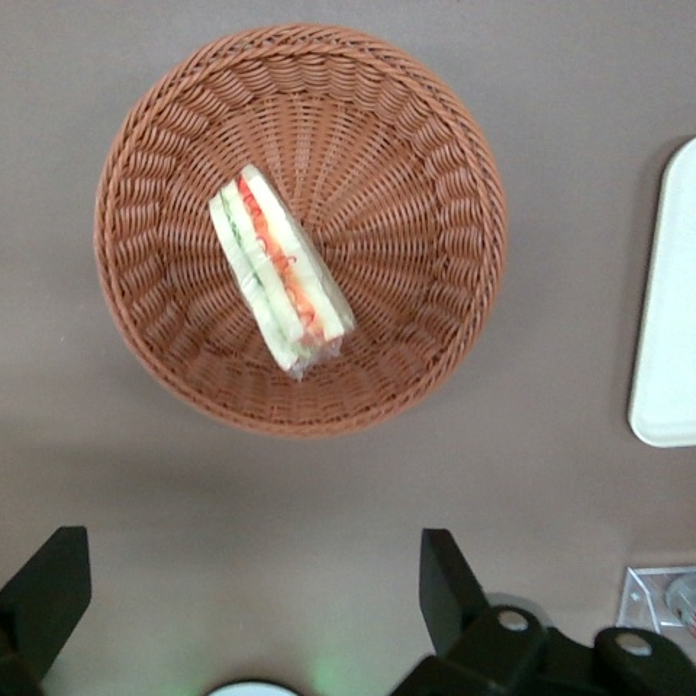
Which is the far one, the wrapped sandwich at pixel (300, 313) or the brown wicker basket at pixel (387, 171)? brown wicker basket
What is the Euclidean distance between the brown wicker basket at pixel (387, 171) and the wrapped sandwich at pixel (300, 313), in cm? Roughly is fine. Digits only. 14
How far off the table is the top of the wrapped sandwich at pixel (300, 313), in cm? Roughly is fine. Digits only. 13
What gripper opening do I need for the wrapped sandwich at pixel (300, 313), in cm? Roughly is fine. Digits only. 6
